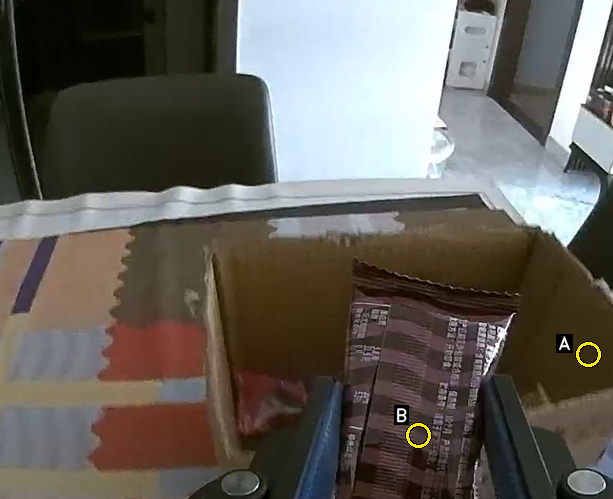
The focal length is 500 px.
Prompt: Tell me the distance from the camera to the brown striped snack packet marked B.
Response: roughly 0.107 meters

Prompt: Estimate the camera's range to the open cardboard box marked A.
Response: roughly 0.277 meters

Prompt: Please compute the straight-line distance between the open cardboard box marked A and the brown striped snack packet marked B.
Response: roughly 0.230 meters

